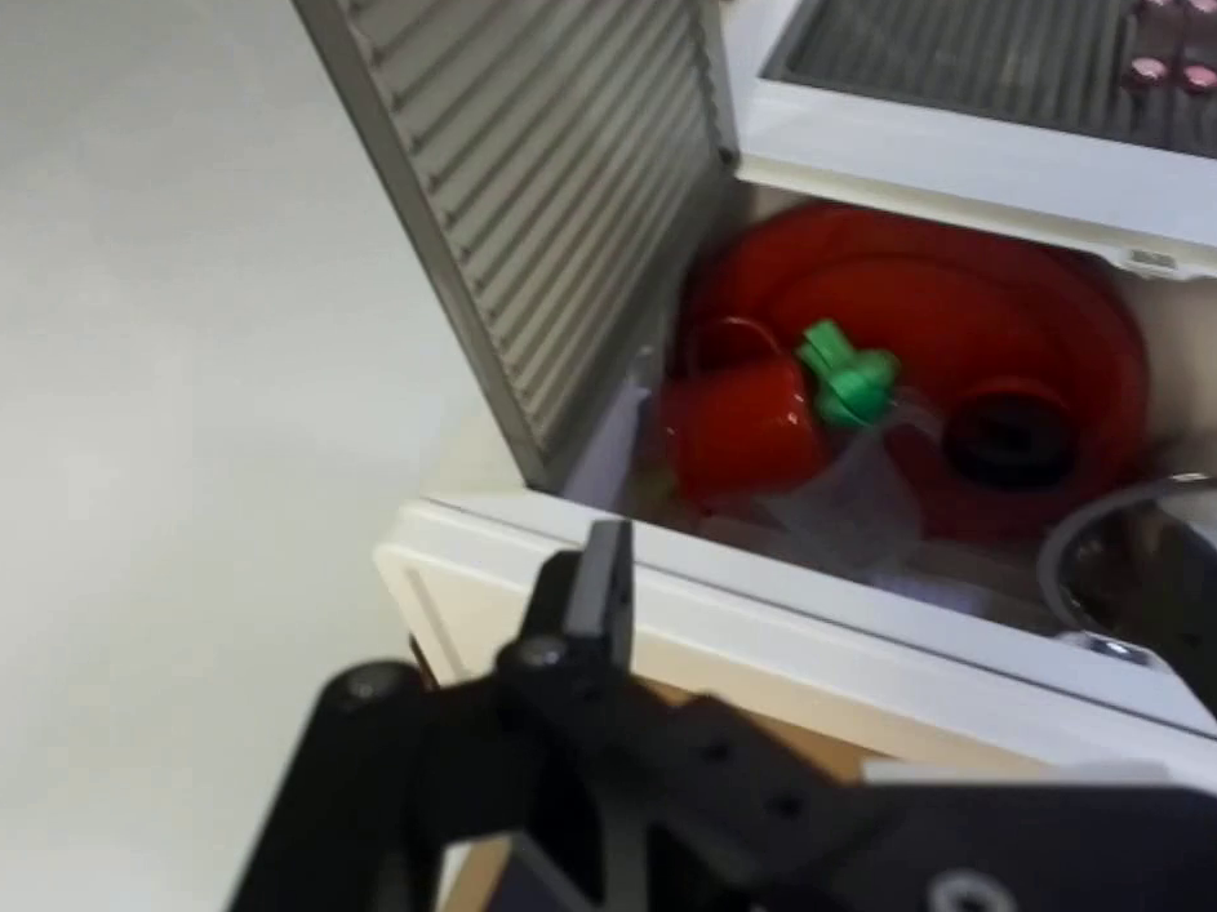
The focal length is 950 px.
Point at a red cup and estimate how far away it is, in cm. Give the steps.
Location: (740, 426)
Edges: (709, 323), (759, 493)
Span in pixels = √((759 − 709)² + (493 − 323)²) = 177 px
Physical span ≈ 10.3 cm
Depth = focal length × physical span ÷ span in pixels = 950 × 10.3 ÷ 177 = 55.3 cm
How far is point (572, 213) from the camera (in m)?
0.34
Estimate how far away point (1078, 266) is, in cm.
45.7
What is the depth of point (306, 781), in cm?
9.3
